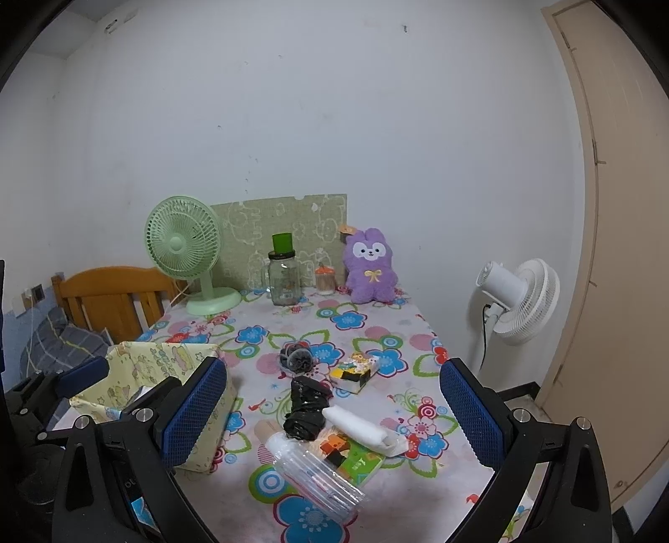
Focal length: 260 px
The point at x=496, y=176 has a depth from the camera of 69.4 centimeters.
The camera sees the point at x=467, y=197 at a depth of 72.4 centimeters.
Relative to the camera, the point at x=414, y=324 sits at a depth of 55.1 centimeters.
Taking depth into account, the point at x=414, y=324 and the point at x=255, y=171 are 61.5 centimeters apart.
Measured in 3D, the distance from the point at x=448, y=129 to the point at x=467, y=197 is 23.2 centimeters.
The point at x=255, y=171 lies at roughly 69.3 centimeters from the camera.
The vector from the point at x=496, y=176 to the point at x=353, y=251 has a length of 57.8 centimeters.
